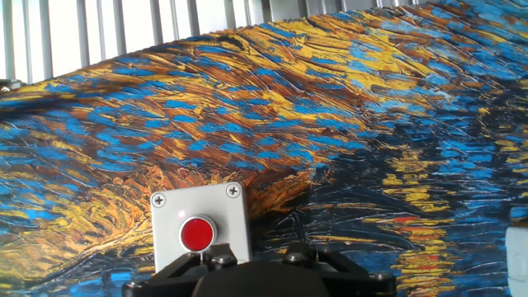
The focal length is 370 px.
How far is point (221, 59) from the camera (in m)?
0.392
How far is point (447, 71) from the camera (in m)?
0.399
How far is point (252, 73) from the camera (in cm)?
39.6
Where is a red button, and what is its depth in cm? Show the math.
Location: (196, 233)
Opposite edges: (180, 234), (214, 234)
Apparent size = 214 - 180 = 34 px
Real size: about 2.6 cm
Distance = focal length * real size / apparent size = 370 * 2.6 / 34 = 28.3 cm
